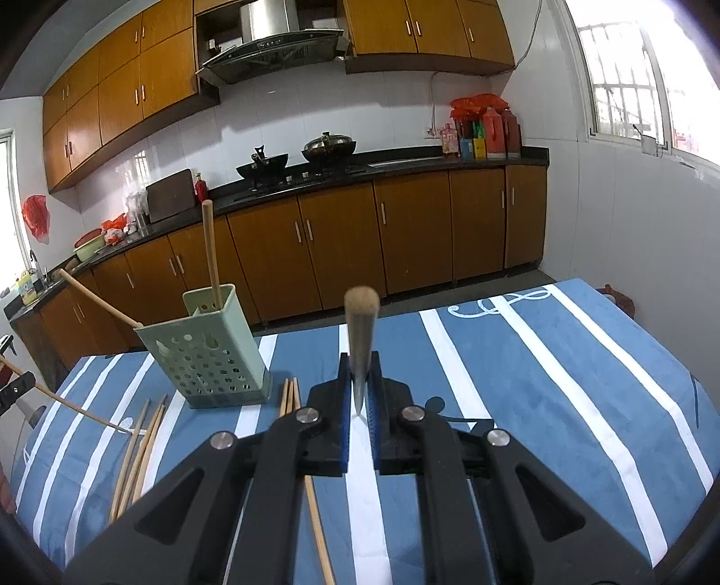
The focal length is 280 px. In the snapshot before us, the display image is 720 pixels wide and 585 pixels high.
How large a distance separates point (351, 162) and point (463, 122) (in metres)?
0.848

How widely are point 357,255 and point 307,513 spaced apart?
1.325m

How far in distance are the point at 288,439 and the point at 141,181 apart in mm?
2349

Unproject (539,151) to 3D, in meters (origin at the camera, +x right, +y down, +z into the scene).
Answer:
(1.173, -0.921, 1.338)

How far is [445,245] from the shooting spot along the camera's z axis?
149.1 centimetres

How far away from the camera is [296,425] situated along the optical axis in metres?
0.070

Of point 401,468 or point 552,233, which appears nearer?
point 401,468

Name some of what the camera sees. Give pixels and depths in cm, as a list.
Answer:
- holder [212,356]: 27.0 cm

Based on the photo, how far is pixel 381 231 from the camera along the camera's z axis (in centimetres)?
140.6

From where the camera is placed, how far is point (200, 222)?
1.222m

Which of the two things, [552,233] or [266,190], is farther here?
[552,233]

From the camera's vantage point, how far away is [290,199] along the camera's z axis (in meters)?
1.260

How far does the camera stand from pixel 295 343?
0.414m

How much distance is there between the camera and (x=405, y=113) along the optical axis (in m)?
1.599

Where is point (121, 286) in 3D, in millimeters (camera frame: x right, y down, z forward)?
(-1502, -46, 1269)

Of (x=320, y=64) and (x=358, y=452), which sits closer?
(x=358, y=452)

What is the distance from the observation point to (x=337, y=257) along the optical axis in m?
1.438

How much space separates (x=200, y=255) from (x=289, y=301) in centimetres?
56.1
